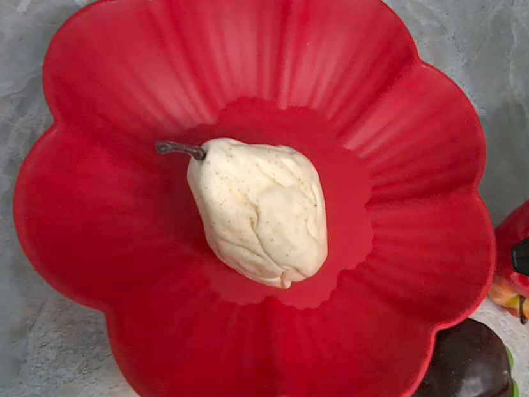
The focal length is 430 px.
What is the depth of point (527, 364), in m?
0.300
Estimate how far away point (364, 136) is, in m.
0.300
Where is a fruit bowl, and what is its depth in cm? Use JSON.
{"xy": [122, 45], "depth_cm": 23.2}
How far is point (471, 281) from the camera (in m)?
0.249
